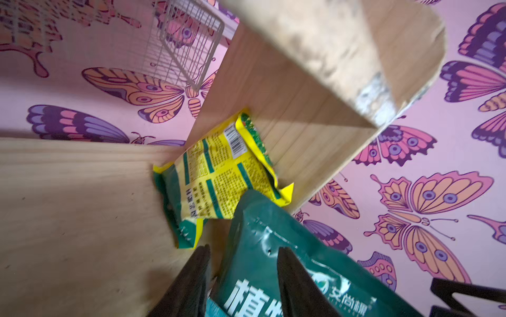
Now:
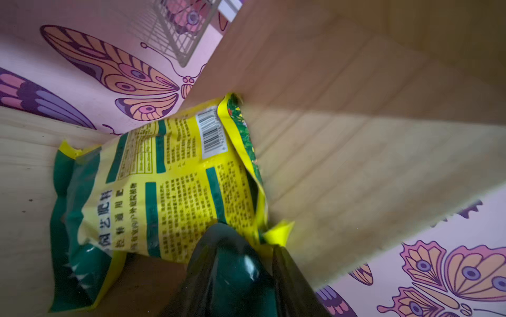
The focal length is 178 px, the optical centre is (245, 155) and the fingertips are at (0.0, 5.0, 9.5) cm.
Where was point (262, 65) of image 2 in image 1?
[249, 87]
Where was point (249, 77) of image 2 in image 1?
[243, 96]
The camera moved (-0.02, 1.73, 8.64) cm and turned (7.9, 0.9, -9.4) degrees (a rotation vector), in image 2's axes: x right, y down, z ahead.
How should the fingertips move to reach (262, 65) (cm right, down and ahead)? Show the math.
Same point in image 1: (249, 87)
Lens distortion: small
With the camera's turn undone = (249, 87) rotated by (-7.9, -0.9, 9.4) degrees = (255, 115)
Parallax in y = 115 - 65 = 50 px
Pixels from centre = 115 - 155 = -40 px
Depth = (focal length · move down - pixels from centre · move ahead) / parallax = (178 · 1.73 - (-40) · 8.64) / 50 = (307.94 - (-345.6)) / 50 = 653.54 / 50 = 13.1 cm
Right of the camera ≈ 1.3 cm
Down from the camera ≈ -6.2 cm
Offset = (right, down, depth) - fingertips = (1.3, -6.2, 13.1) - (0.0, 5.0, 9.5) = (1.3, -11.2, 3.6) cm
If I closed now, would that point be between the fingertips? no
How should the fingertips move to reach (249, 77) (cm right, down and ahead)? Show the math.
Same point in image 1: (243, 96)
Lens distortion: small
With the camera's turn undone = (243, 96) rotated by (-7.9, -0.9, 9.4) degrees = (248, 122)
Parallax in y = 122 - 77 = 45 px
Pixels from centre = 122 - 155 = -33 px
Depth = (focal length · move down - pixels from centre · move ahead) / parallax = (178 · 1.73 - (-33) · 8.64) / 45 = (307.94 - (-285.12)) / 45 = 593.06 / 45 = 13.2 cm
Right of the camera ≈ 0.3 cm
Down from the camera ≈ -5.4 cm
Offset = (right, down, depth) - fingertips = (0.3, -5.4, 13.2) - (0.0, 5.0, 9.5) = (0.3, -10.4, 3.7) cm
If I closed now, would that point be between the fingertips? no
